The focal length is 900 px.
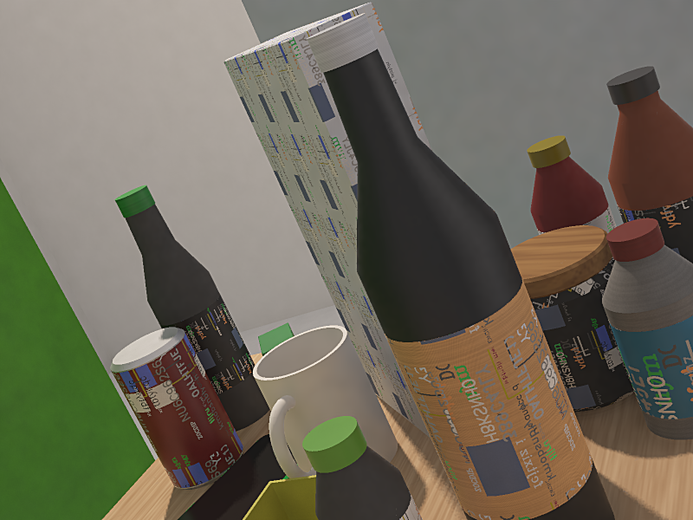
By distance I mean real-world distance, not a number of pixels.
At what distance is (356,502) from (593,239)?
0.259 meters

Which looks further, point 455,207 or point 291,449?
point 291,449

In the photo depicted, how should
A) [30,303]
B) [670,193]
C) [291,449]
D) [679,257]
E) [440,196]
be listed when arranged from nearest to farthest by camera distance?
[440,196] < [679,257] < [670,193] < [291,449] < [30,303]

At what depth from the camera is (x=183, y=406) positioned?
71.9 cm

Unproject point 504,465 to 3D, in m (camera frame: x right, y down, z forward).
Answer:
(0.079, 0.103, 0.452)

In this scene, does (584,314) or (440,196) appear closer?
(440,196)

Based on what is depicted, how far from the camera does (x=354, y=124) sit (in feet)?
1.402

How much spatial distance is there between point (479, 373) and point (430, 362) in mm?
24

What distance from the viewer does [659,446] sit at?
540 millimetres

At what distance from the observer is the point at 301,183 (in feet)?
2.111

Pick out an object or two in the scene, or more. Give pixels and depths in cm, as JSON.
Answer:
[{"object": "can", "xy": [178, 407], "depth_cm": 71.8}, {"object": "bottle", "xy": [193, 308], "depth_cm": 78.5}]

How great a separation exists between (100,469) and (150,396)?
1.304 ft

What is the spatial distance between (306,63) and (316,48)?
0.311 ft

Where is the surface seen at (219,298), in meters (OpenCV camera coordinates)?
(-0.113, 0.034, 0.807)

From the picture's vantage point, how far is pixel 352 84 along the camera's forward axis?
16.53 inches

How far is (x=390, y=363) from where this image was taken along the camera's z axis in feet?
2.173

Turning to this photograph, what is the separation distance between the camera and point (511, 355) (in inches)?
17.27

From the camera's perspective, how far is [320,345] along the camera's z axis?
2.248 ft
